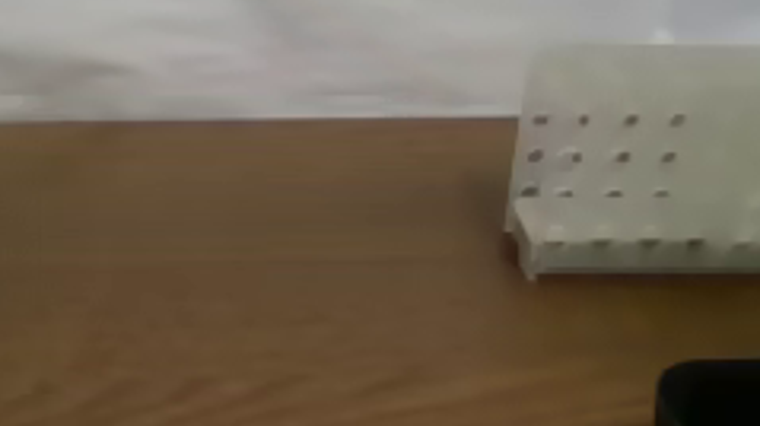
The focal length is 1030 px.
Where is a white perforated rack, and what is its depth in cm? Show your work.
Location: (717, 157)
Endpoints: (732, 46), (732, 271)
Span in the image = 271 - 46 = 225 px
True span ≈ 10.5 cm
Distance = focal length × true span / span in the image = 1030 × 10.5 / 225 = 48.1 cm
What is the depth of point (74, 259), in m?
0.497
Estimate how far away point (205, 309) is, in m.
0.462
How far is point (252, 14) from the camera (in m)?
0.610
